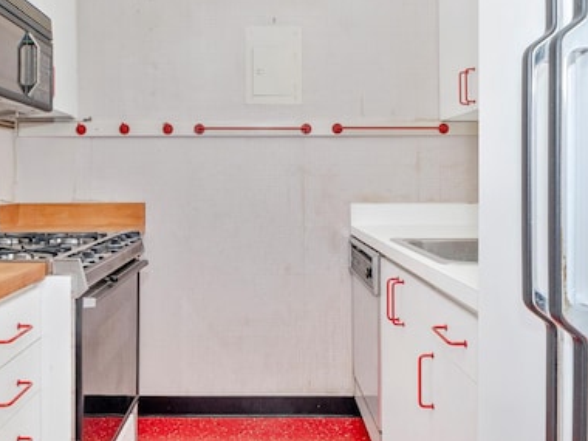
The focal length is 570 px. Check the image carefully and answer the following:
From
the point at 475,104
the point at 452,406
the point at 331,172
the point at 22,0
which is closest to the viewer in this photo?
the point at 452,406

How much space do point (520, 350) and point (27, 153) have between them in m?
2.30

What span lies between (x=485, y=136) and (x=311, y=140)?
1549 mm

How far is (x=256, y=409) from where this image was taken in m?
2.70

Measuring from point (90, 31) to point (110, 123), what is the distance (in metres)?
0.43

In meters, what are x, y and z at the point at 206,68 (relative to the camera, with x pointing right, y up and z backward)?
(-0.41, 0.71, -2.57)

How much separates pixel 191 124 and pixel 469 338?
67.3 inches

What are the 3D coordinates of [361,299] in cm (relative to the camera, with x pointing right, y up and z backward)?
(28, -32, -244)

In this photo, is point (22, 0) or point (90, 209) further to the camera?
point (90, 209)

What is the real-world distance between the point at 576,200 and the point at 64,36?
7.22 ft

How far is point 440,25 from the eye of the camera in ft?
8.44

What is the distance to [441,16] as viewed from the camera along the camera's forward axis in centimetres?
254

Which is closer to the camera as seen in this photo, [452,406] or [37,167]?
[452,406]

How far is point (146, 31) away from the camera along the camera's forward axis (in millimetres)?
2532

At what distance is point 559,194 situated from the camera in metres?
0.78

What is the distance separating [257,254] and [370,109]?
0.86 meters

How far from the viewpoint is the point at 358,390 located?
2603 millimetres

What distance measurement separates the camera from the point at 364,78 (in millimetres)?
2614

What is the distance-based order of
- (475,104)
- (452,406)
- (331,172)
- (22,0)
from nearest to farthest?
(452,406), (22,0), (475,104), (331,172)

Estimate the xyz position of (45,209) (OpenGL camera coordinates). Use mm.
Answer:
(-1136, 51, -2550)

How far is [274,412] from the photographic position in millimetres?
2702

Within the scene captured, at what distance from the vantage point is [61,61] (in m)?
2.31

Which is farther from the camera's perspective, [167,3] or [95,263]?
[167,3]
